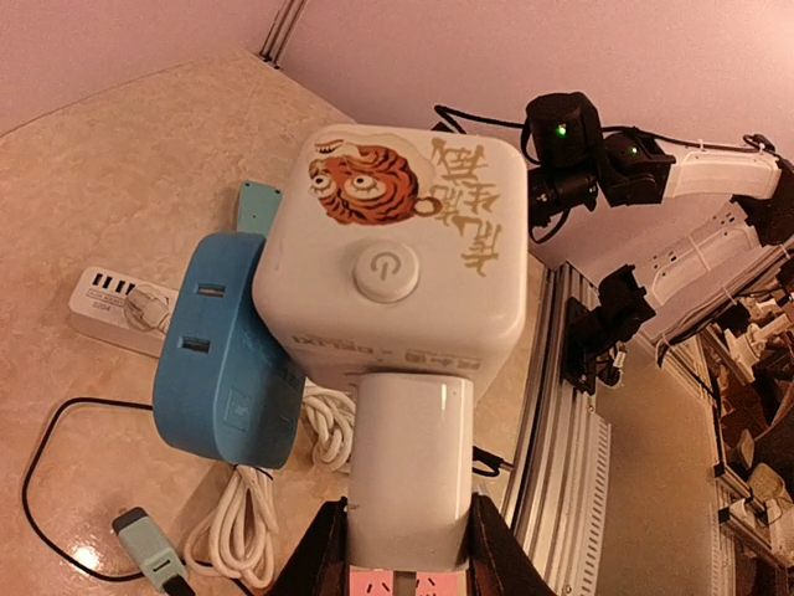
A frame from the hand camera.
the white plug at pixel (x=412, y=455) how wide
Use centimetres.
2.6 centimetres
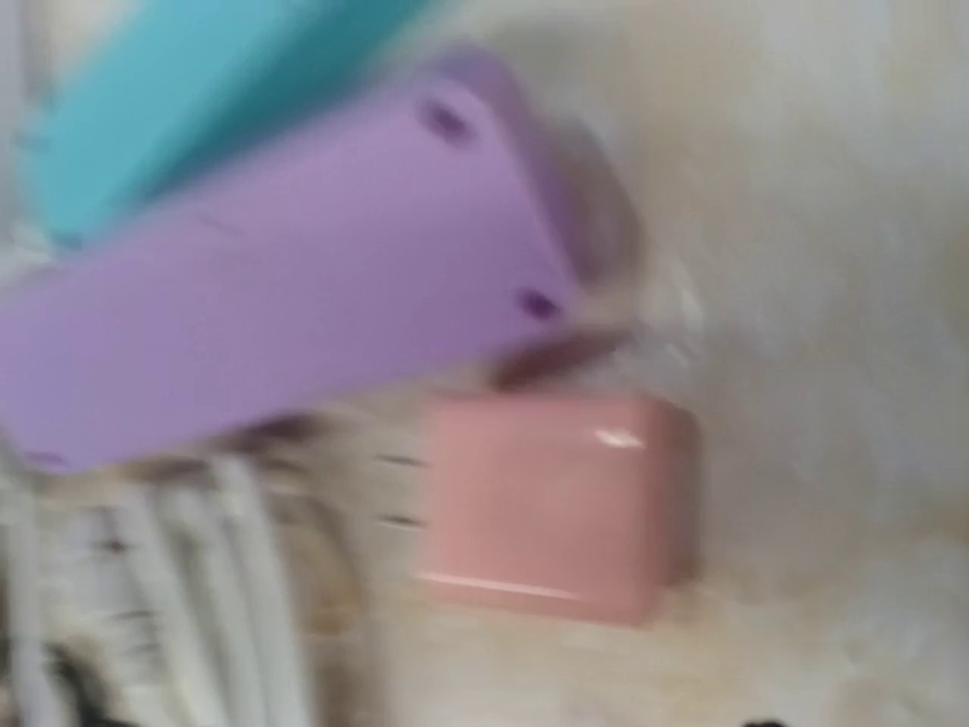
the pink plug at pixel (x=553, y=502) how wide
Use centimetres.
5.3 centimetres
